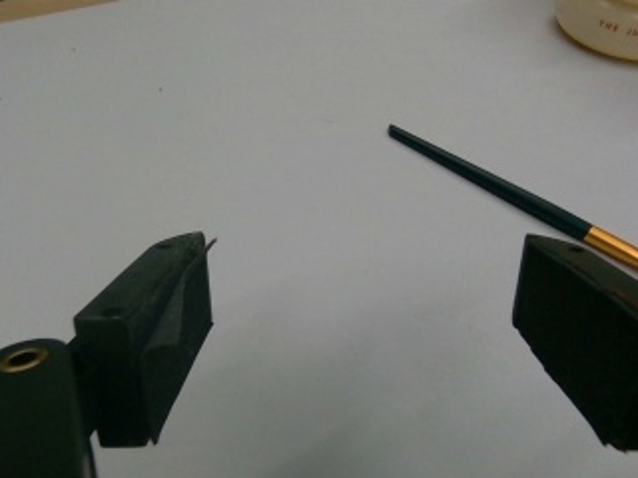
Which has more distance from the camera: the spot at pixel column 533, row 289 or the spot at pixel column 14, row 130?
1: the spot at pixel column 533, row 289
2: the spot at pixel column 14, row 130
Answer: 2
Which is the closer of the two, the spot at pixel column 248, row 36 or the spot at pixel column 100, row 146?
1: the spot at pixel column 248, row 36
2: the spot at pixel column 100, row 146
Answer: 2
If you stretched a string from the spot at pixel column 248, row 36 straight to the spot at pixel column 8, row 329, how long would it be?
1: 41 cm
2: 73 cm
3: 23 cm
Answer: 3
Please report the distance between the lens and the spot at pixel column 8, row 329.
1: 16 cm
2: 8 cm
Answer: 1
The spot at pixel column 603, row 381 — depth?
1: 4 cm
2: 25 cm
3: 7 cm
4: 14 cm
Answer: 3
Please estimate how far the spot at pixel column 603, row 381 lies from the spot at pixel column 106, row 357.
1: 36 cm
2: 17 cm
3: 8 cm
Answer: 3
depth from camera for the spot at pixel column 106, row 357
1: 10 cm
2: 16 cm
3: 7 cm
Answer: 3
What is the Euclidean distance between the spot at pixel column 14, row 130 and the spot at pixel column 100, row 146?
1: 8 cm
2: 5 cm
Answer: 2
